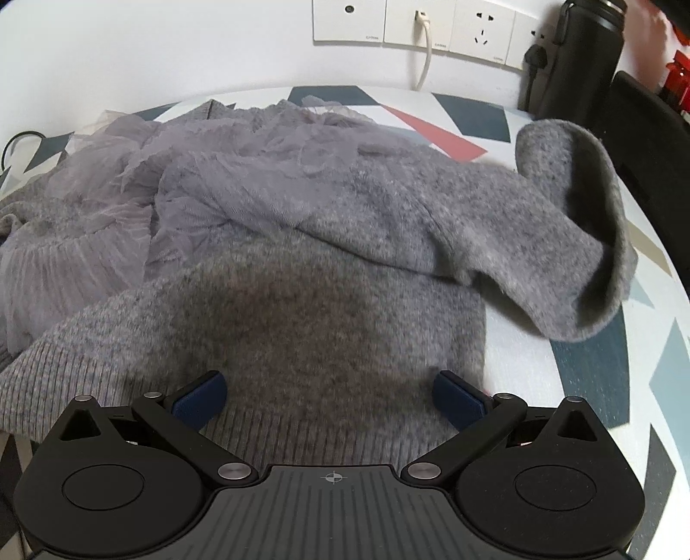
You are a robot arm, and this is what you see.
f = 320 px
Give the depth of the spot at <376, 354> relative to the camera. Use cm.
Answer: 15.8 cm.
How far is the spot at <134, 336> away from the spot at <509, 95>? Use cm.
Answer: 52.4 cm.
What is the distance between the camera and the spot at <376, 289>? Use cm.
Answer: 17.7 cm.
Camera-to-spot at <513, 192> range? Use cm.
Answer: 16.0 cm.
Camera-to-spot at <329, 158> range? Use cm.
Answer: 19.4 cm.
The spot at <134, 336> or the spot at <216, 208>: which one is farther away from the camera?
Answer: The spot at <216, 208>.
